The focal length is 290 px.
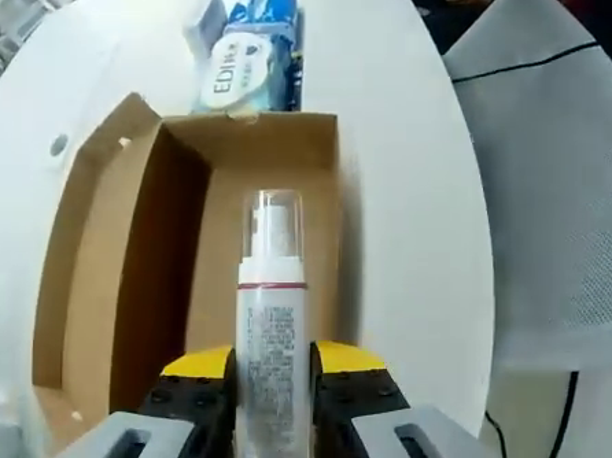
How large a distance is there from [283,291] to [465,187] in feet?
0.93

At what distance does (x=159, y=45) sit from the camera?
1.236 ft

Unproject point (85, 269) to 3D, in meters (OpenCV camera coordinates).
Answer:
(-0.223, 0.044, 0.233)

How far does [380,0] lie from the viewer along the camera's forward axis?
407 millimetres

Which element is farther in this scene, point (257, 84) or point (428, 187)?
point (428, 187)

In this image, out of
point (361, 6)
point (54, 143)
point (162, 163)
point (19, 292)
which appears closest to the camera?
point (162, 163)

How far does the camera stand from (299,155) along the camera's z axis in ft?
0.88

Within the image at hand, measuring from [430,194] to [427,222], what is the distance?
0.109 ft

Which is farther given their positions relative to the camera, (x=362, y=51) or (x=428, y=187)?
(x=362, y=51)

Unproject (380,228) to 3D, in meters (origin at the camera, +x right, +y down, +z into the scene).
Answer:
(0.075, 0.000, 0.285)

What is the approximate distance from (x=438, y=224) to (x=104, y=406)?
348mm

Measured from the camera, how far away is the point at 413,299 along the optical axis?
26.5 centimetres

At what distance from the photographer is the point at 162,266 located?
23.0 centimetres

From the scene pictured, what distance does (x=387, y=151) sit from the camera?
31.0 centimetres

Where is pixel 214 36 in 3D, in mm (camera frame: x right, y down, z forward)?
(-126, -287, 347)

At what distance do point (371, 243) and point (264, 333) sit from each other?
0.651 feet

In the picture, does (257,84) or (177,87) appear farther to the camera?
(177,87)

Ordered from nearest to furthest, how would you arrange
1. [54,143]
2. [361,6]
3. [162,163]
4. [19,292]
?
[162,163] < [19,292] < [54,143] < [361,6]

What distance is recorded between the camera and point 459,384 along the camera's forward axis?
238mm

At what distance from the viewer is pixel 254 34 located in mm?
275

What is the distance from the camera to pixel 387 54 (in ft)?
1.18

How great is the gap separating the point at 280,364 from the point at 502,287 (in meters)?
0.30

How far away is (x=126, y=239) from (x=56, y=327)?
182 millimetres
